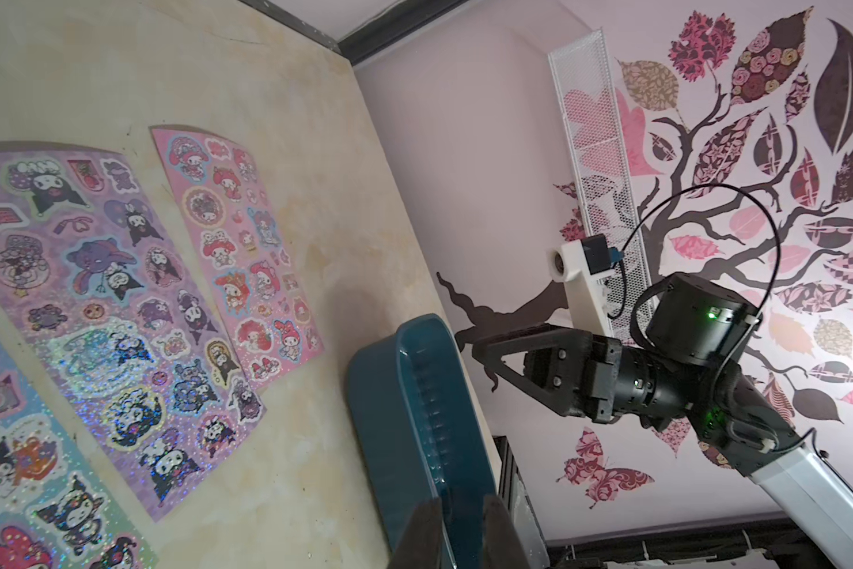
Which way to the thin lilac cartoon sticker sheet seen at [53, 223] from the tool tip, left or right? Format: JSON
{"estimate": "left"}
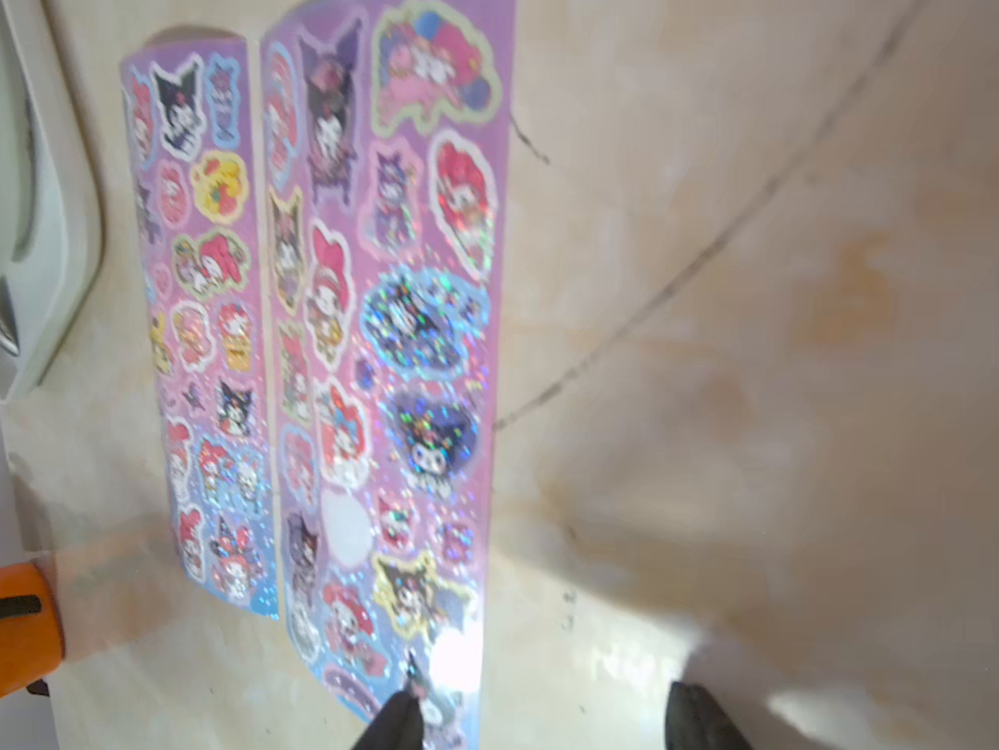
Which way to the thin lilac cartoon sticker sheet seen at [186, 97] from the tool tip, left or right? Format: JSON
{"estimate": "left"}
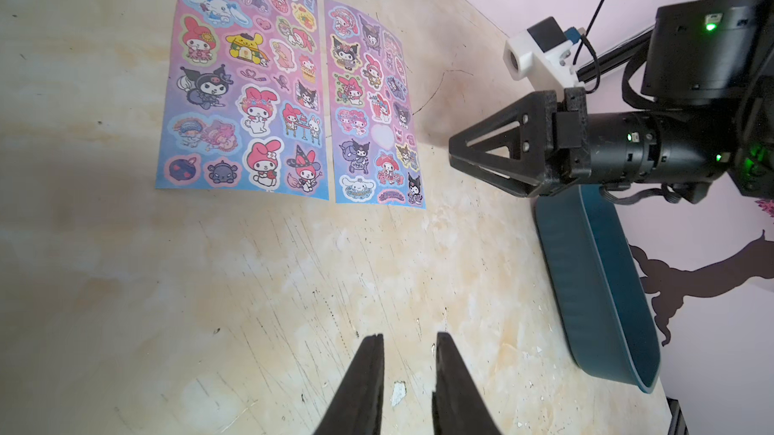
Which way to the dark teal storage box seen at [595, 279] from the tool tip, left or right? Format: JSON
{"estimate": "right"}
